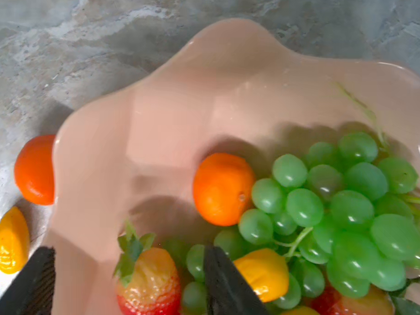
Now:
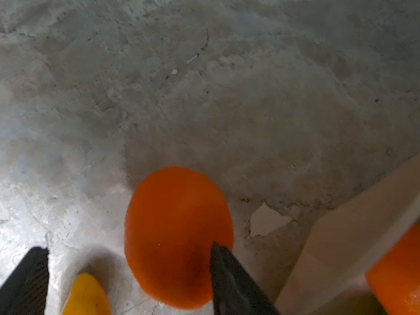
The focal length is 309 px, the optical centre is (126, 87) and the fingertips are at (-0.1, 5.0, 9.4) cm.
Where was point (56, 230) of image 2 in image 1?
out of view
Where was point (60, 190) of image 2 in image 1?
out of view
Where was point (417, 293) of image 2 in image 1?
[212, 197]
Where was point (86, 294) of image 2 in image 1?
[10, 215]
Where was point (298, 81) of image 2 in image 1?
[123, 78]
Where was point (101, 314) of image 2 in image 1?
[18, 227]
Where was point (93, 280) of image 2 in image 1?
[16, 209]
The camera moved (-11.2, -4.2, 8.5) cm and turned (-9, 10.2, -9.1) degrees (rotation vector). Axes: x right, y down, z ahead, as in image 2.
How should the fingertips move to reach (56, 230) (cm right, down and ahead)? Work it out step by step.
Match in image 1: out of view, so can't triangulate
Depth by eye ≈ 12.4 cm
Right of the camera ≈ -2.8 cm
Down from the camera ≈ 5.4 cm
From the fingertips = (right, down, depth) - fingertips = (-2.8, 5.4, 12.4) - (-0.1, 5.0, 9.4) = (-2.7, 0.4, 3.0) cm
Between the fingers? no
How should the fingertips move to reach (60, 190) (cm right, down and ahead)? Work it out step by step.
Match in image 1: out of view, so can't triangulate
Depth by eye ≈ 12.1 cm
Right of the camera ≈ -2.6 cm
Down from the camera ≈ 3.8 cm
From the fingertips = (right, down, depth) - fingertips = (-2.6, 3.8, 12.1) - (-0.1, 5.0, 9.4) = (-2.5, -1.2, 2.7) cm
Between the fingers? no
